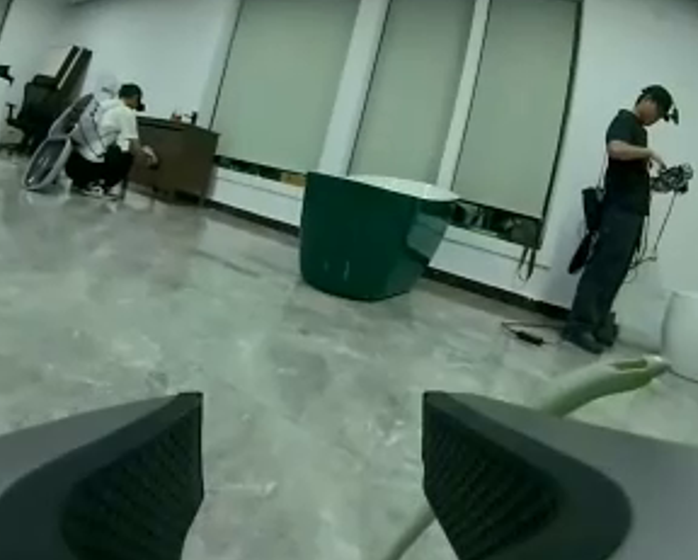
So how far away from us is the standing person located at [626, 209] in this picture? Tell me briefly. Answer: Estimated at 173 cm.
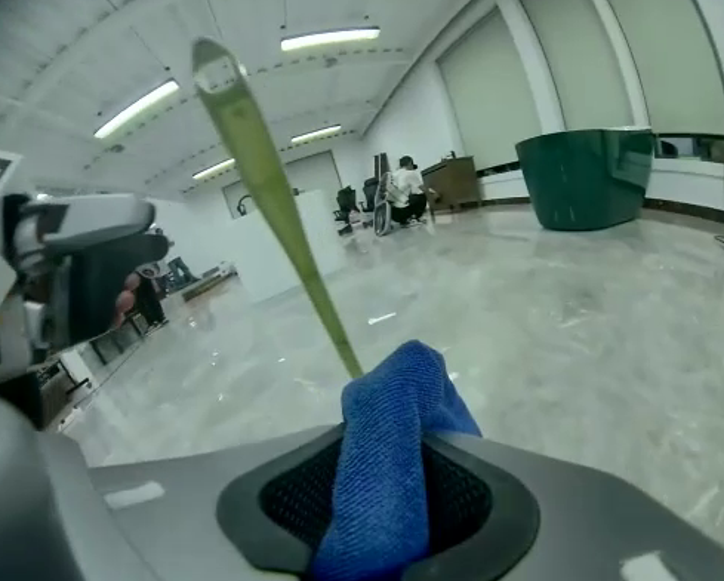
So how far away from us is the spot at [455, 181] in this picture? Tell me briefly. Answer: Estimated at 308 cm.
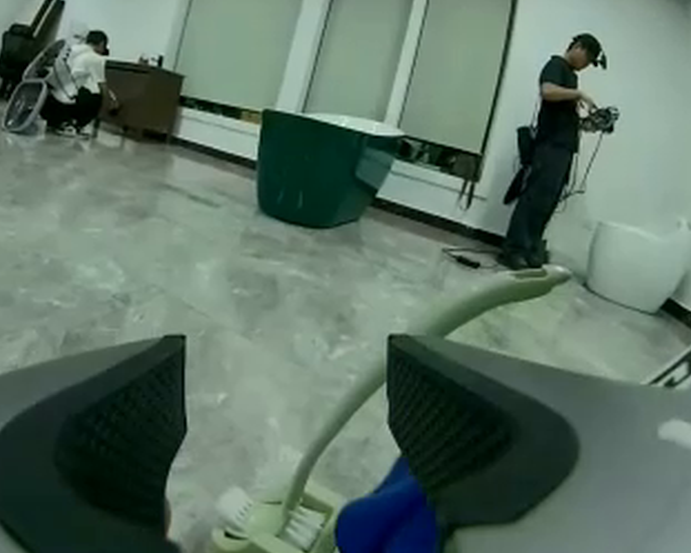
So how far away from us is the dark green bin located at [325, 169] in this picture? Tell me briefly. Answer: Estimated at 151 cm.
